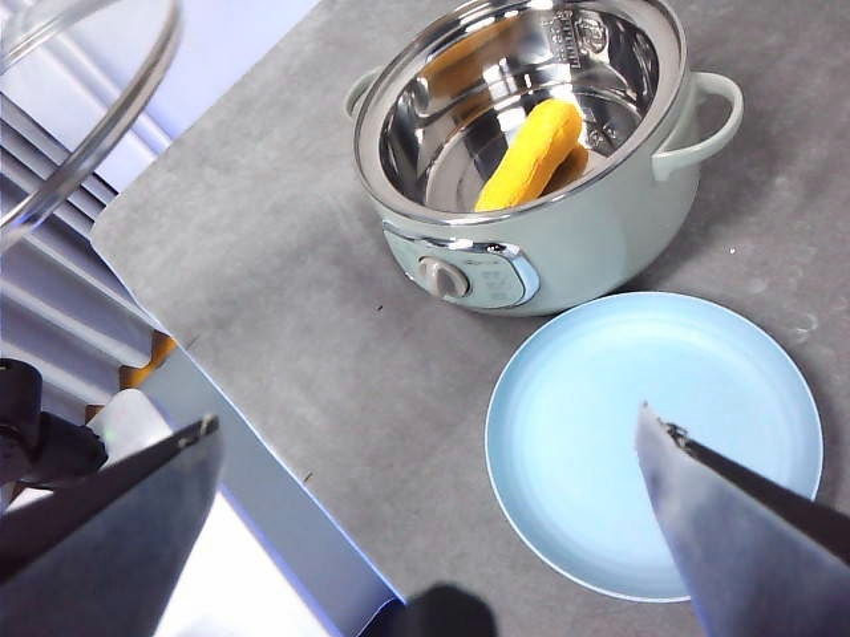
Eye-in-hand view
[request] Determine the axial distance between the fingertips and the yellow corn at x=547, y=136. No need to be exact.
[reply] about 14 in
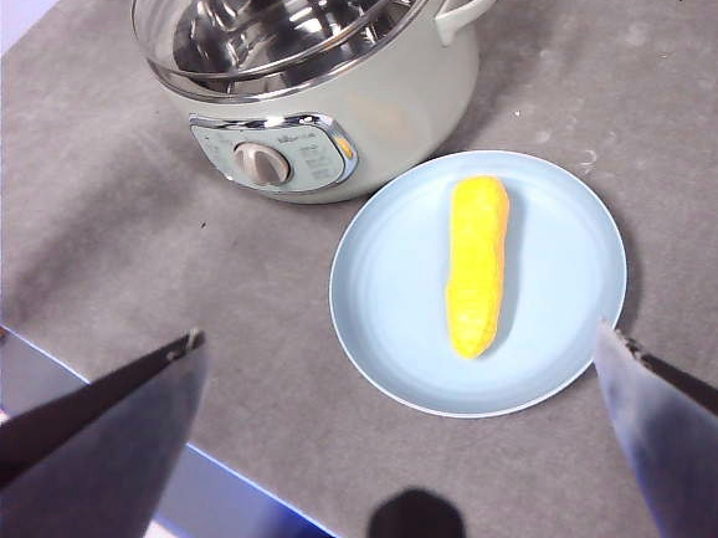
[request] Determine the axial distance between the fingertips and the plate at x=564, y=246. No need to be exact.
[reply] about 10 in
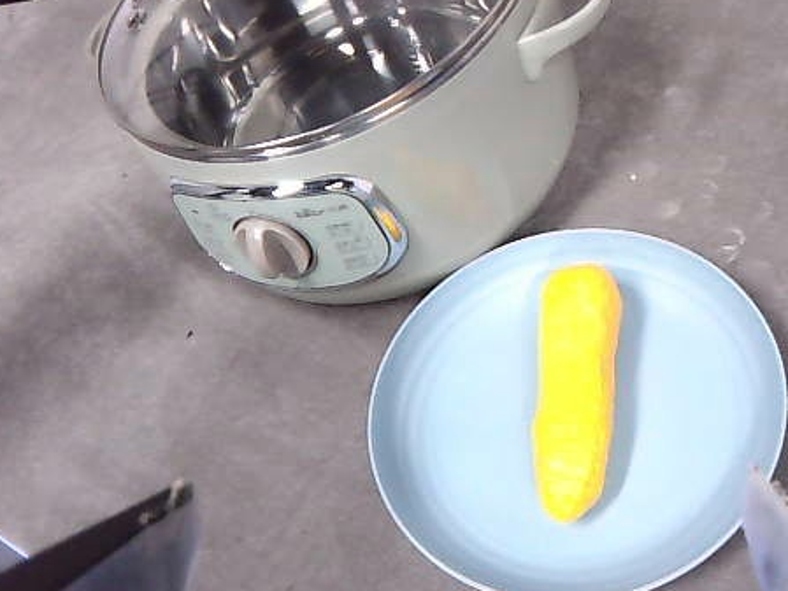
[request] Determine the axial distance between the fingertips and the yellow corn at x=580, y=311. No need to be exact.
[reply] about 10 in
